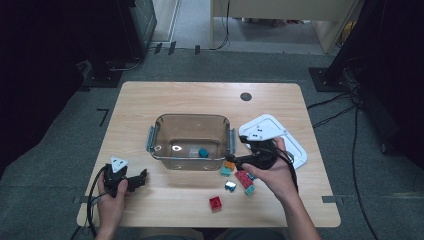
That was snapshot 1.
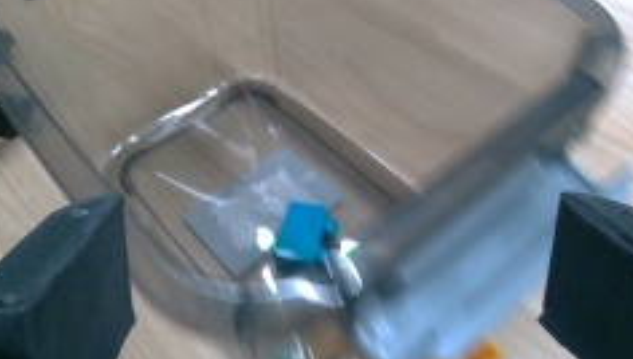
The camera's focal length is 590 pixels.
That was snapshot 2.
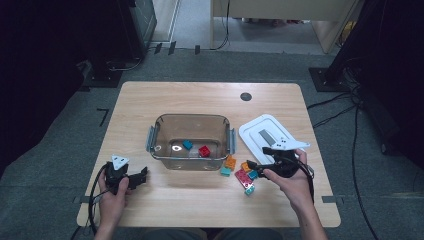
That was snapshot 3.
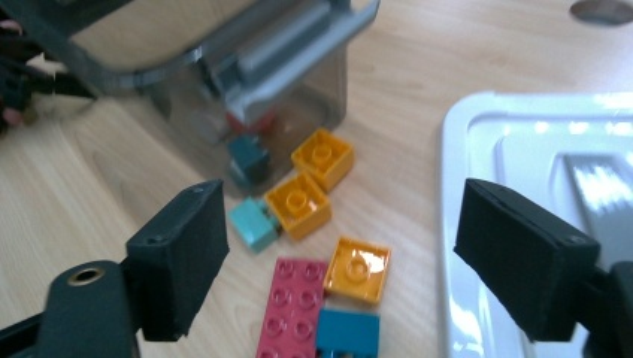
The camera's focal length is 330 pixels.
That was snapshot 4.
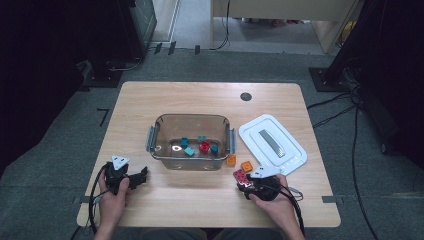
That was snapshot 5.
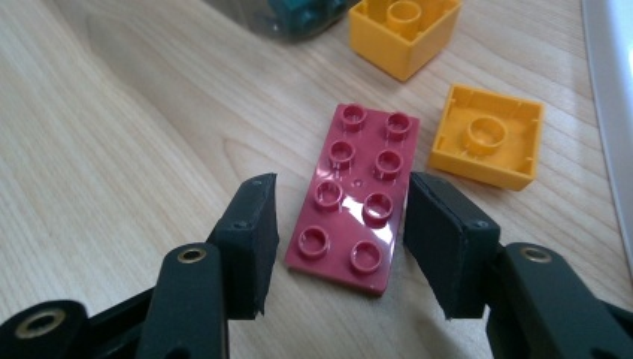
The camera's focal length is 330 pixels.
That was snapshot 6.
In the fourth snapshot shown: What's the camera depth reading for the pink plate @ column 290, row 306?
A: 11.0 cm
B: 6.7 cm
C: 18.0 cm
C
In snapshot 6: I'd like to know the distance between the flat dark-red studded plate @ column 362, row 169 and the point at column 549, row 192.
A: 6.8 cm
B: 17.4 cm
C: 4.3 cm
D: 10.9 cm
A
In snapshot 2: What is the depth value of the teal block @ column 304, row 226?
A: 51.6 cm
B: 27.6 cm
B
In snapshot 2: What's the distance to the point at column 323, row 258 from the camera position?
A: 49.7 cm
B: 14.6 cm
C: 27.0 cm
C
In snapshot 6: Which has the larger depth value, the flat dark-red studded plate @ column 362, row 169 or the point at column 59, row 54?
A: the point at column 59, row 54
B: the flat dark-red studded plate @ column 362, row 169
A
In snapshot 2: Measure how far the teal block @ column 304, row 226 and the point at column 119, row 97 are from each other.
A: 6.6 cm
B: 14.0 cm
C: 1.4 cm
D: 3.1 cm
B
